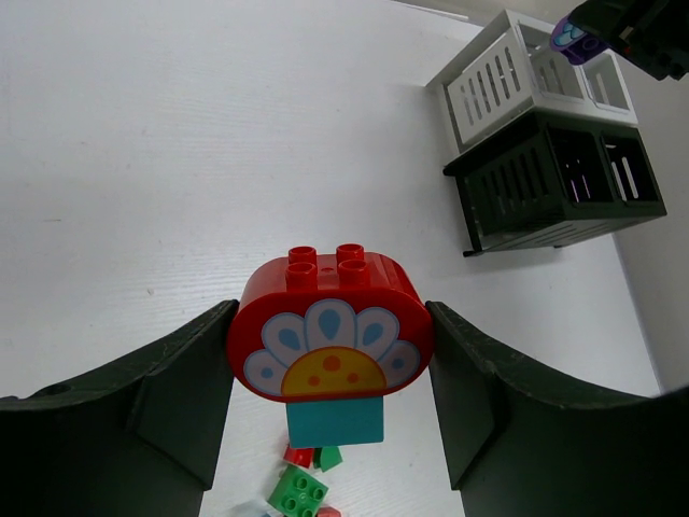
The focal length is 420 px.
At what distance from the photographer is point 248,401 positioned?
33.0 centimetres

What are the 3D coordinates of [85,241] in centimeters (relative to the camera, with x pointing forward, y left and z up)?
(30.4, 19.0, 1.7)

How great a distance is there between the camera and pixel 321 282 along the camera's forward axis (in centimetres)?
12.3

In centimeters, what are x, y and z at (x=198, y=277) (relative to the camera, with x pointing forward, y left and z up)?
(33.5, 11.9, -1.0)

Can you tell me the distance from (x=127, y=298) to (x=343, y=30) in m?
0.372

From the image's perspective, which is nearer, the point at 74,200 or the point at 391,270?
the point at 391,270

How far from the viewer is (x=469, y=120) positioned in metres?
0.473

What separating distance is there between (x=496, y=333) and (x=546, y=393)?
0.432 metres

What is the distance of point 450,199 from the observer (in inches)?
19.28

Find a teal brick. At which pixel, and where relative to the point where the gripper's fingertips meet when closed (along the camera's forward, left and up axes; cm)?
[336, 420], offset (-1.2, -0.2, -3.5)

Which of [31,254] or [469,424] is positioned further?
[31,254]

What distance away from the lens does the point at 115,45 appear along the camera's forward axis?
34.8 centimetres

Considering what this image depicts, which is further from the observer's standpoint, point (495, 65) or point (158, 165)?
point (495, 65)

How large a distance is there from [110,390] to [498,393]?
0.224 feet

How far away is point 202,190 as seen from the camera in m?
0.354

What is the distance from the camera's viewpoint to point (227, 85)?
1.275 ft

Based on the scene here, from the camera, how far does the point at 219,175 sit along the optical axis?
36.4 centimetres

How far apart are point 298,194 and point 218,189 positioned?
0.244ft
